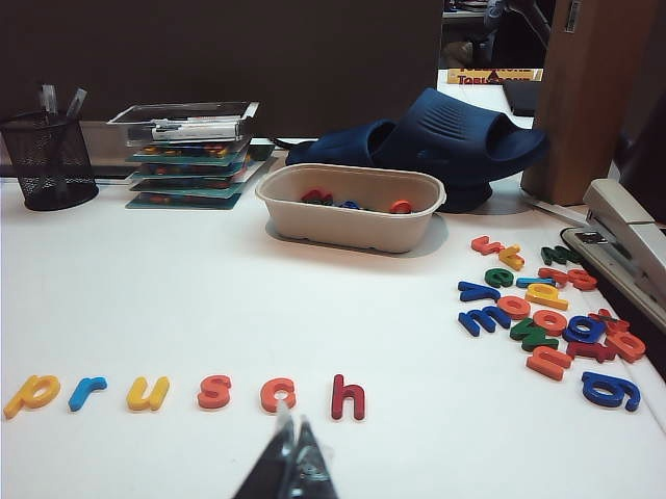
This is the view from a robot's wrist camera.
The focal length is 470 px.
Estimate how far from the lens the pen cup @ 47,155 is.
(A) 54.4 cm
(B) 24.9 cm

(A) 54.4 cm

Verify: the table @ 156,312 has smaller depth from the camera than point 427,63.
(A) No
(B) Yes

(B) Yes

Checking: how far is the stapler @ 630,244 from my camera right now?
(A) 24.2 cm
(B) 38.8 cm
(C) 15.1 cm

(B) 38.8 cm

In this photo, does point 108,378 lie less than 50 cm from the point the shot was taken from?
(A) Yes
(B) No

(A) Yes

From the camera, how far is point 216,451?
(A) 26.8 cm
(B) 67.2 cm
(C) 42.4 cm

(A) 26.8 cm

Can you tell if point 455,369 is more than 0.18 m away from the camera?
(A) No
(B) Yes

(B) Yes

